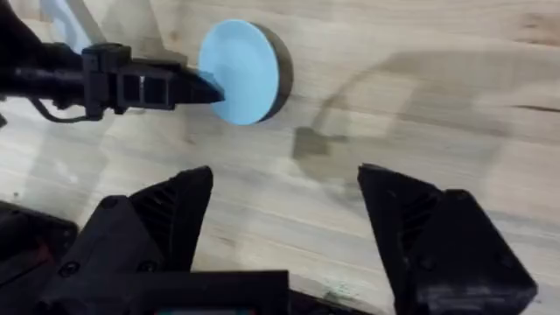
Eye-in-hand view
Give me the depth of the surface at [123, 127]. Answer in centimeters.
Roughly 43.3 centimeters.
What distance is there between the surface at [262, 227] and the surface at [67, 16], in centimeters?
Roughly 30.3 centimeters.
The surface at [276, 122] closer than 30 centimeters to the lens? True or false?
False.
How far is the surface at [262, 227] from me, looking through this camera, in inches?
Roughly 16.2 inches.
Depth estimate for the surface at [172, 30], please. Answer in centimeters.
Roughly 38.7 centimeters.
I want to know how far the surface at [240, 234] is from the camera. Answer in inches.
Roughly 16.6 inches.
